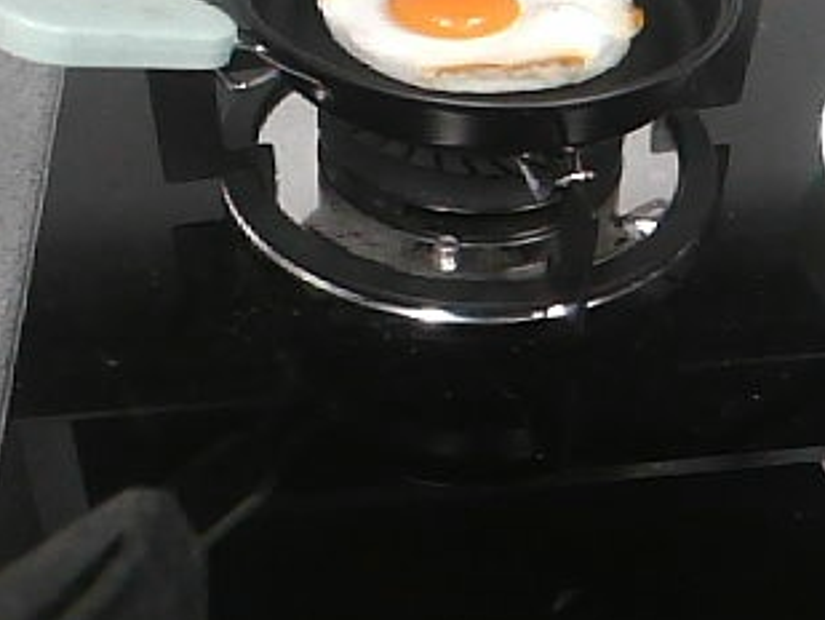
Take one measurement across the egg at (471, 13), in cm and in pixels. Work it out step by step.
Physical span ≈ 10.4 cm
Edge pixels: (321, 13), (642, 13)
Apparent span = 642 − 321 = 321 px
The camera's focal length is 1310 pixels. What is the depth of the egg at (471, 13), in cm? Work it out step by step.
Depth = focal length × physical span ÷ apparent span = 1310 × 10.4 ÷ 321 = 42.4 cm
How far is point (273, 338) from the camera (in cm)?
40.6
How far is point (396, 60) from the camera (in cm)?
40.2
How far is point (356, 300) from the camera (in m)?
0.413
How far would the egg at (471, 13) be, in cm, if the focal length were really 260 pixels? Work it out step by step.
Depth = focal length × physical span ÷ apparent span = 260 × 10.4 ÷ 321 = 8.4 cm
